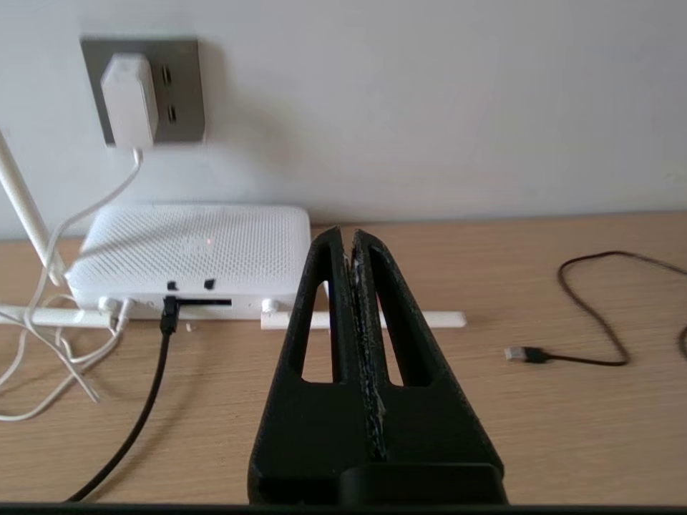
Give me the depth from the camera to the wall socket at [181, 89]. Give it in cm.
38.0 cm.
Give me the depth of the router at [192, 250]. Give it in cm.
40.3 cm.
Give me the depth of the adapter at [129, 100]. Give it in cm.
33.0 cm.
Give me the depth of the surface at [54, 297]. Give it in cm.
39.0 cm.
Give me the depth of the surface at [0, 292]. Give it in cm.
38.9 cm.
